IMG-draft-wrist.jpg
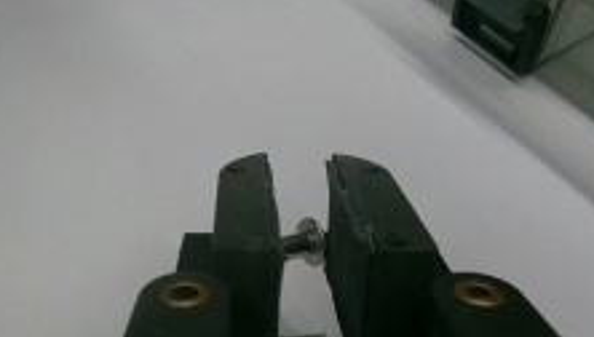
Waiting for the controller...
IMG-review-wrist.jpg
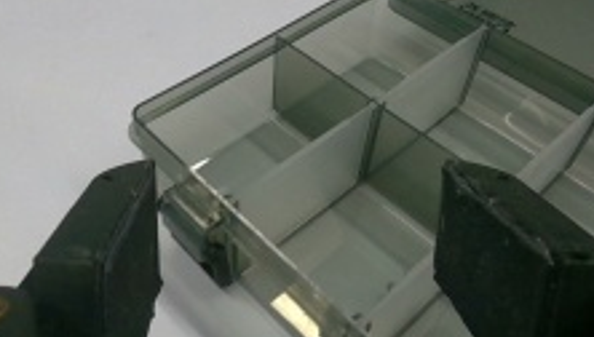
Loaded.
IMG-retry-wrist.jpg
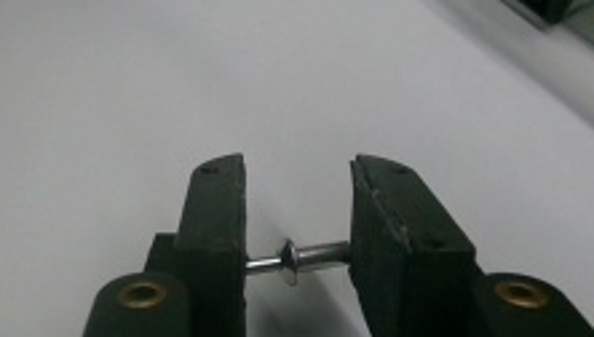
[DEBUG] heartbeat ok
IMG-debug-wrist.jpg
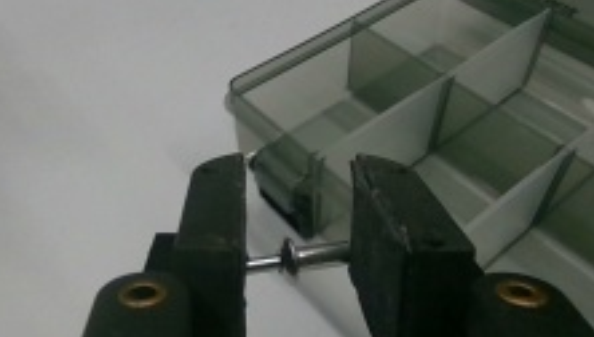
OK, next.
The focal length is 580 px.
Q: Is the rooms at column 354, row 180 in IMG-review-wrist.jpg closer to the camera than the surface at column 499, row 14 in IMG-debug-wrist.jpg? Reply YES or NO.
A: YES
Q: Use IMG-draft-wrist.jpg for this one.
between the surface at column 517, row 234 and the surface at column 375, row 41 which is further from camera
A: the surface at column 375, row 41
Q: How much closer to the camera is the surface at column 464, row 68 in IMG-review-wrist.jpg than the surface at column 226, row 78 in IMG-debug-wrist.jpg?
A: 5.1 cm
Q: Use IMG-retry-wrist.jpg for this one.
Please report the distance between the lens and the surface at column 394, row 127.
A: 14.6 cm
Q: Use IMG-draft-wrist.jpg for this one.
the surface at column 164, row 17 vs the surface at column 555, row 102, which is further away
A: the surface at column 164, row 17
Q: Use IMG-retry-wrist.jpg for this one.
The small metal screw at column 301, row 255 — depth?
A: 10.1 cm
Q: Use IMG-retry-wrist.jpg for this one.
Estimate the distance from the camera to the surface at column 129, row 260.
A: 12.4 cm
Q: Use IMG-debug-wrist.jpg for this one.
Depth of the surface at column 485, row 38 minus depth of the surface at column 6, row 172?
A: 3.7 cm
